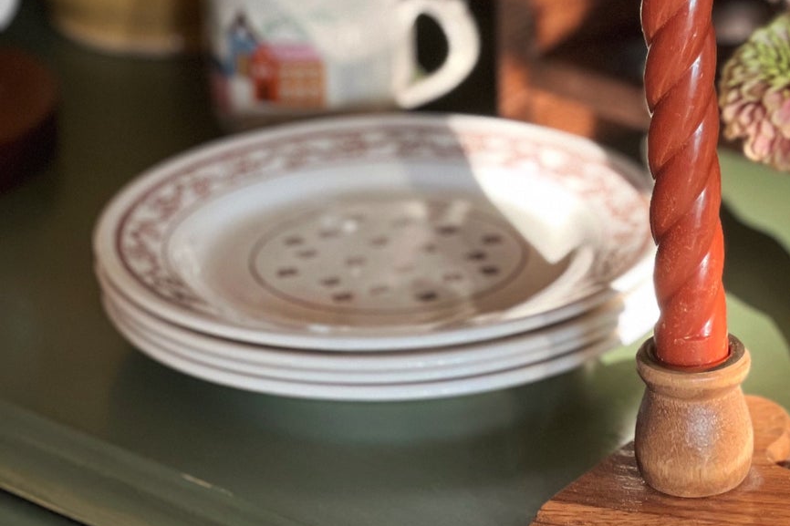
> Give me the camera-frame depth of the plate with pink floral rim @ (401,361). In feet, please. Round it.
4
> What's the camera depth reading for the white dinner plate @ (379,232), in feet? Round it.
4
